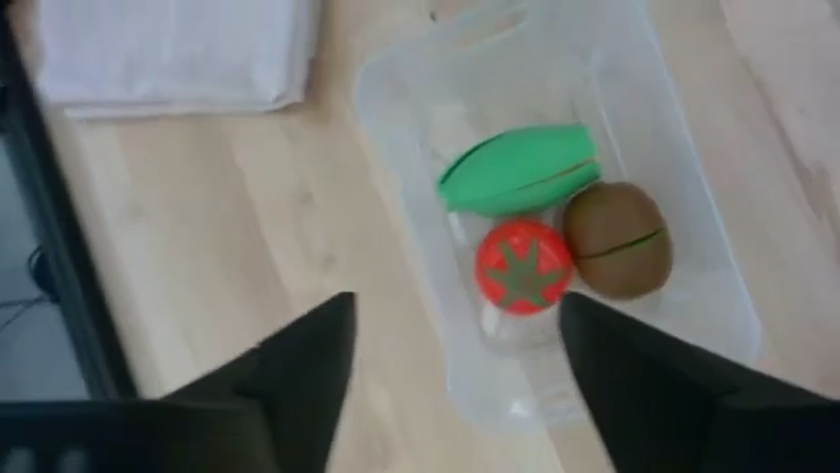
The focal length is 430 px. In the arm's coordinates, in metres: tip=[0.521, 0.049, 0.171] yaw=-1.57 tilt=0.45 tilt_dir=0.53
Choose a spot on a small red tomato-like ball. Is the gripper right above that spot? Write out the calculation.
Small red tomato-like ball: pixel (523, 258)
Going straight down, the gripper lands at: (497, 283)
Offset right in the picture ≈ 0.013 m
Offset up in the picture ≈ 0.013 m
Picture right, in the arm's axes = (cos(yaw), sin(yaw)) = (cos(-1.57), sin(-1.57)) = (0.001, -1.000)
Picture up, in the arm's axes = (-sin(yaw), cos(yaw)) = (1.000, 0.001)
Move = offset right × picture right + offset up × picture up = 0.013 × (0.001, -1.000) + 0.013 × (1.000, 0.001) = (0.013, -0.013) m
Goal = tip + move = (0.521, 0.049) + (0.013, -0.013) = (0.534, 0.036) m
Distance to move = √(0.013² + (-0.013)²) = 0.018 m
Lined up (within 0.02 m)? 0.018 < 0.02, so yes
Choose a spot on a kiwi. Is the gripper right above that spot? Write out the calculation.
Kiwi: pixel (613, 222)
Going straight down, the gripper lands at: (497, 283)
Offset right in the picture ≈ 0.058 m
Offset up in the picture ≈ 0.031 m
Picture right, in the arm's axes = (cos(yaw), sin(yaw)) = (cos(-1.57), sin(-1.57)) = (0.001, -1.000)
Picture up, in the arm's axes = (-sin(yaw), cos(yaw)) = (1.000, 0.001)
Move = offset right × picture right + offset up × picture up = 0.058 × (0.001, -1.000) + 0.031 × (1.000, 0.001) = (0.031, -0.058) m
Goal = tip + move = (0.521, 0.049) + (0.031, -0.058) = (0.552, -0.009) m
Distance to move = √(0.031² + (-0.058)²) = 0.066 m
Lined up (within 0.02 m)? 0.066 ≥ 0.02, so no
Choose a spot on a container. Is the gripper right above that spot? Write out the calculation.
Container: pixel (532, 61)
Going straight down, the gripper lands at: (497, 283)
Offset right in the picture ≈ 0.020 m
Offset up in the picture ≈ 0.136 m
Picture right, in the arm's axes = (cos(yaw), sin(yaw)) = (cos(-1.57), sin(-1.57)) = (0.001, -1.000)
Picture up, in the arm's axes = (-sin(yaw), cos(yaw)) = (1.000, 0.001)
Move = offset right × picture right + offset up × picture up = 0.020 × (0.001, -1.000) + 0.136 × (1.000, 0.001) = (0.136, -0.020) m
Goal = tip + move = (0.521, 0.049) + (0.136, -0.020) = (0.657, 0.029) m
Distance to move = √(0.136² + (-0.020)²) = 0.137 m
Lined up (within 0.02 m)? 0.137 ≥ 0.02, so no
